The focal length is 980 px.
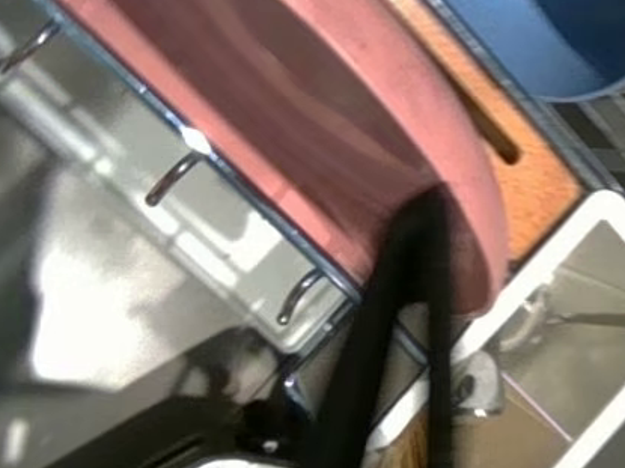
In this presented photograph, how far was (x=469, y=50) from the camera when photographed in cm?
36.0

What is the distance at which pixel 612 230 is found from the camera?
37.5 centimetres

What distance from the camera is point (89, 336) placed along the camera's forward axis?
919 millimetres

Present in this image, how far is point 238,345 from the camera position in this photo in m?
0.931

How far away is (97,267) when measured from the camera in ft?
2.983

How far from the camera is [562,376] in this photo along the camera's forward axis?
0.410m

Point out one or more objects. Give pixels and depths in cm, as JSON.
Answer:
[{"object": "slotted wooden board", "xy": [530, 184], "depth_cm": 36.9}]

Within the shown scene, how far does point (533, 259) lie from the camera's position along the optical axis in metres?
0.369

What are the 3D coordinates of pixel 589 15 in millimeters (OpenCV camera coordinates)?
(110, -88, 378)

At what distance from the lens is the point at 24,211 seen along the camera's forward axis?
2.931 feet

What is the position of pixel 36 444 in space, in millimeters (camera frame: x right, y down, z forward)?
(-241, 189, 929)
